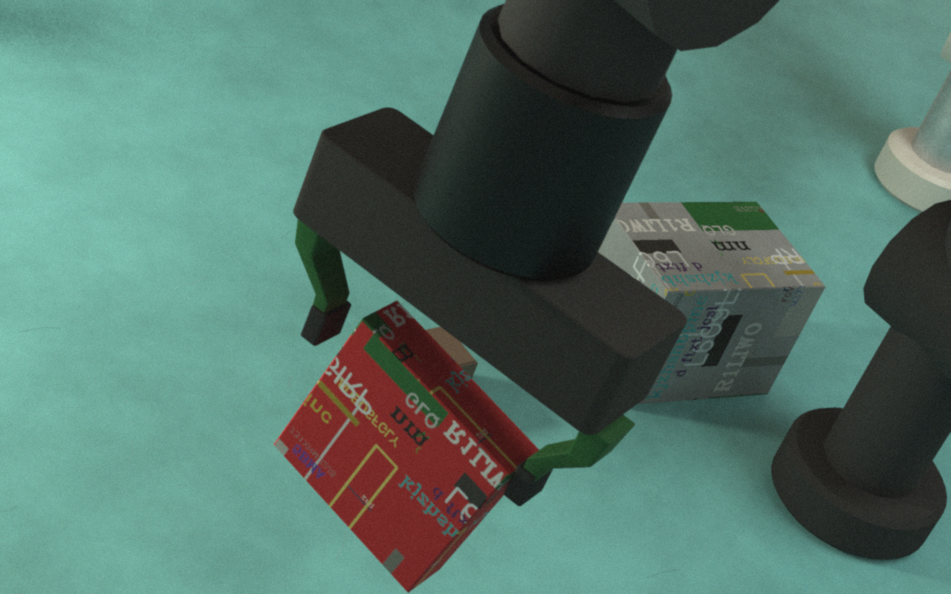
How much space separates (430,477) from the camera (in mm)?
713

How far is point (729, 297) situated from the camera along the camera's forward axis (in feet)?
3.592

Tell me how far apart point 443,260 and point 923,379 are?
1.503 feet

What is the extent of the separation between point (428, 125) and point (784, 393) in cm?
34.0

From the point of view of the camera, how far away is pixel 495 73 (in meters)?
0.608

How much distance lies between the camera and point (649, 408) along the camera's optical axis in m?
1.133

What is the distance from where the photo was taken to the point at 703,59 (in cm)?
155.1

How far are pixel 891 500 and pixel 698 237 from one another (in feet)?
0.673

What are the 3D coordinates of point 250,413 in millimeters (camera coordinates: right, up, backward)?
(-130, -68, -1013)

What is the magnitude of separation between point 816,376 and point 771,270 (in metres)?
0.130

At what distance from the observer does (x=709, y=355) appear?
3.697 ft

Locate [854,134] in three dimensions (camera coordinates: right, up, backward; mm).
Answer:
(331, 141, -1526)

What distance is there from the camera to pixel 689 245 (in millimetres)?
1116

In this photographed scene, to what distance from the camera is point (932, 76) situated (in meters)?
1.672

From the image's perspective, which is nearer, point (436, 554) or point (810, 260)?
point (436, 554)

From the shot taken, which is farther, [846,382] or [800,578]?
[846,382]

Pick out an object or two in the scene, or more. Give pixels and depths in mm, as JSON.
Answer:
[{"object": "box", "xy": [403, 445], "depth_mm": 716}]

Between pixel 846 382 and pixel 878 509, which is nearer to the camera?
pixel 878 509
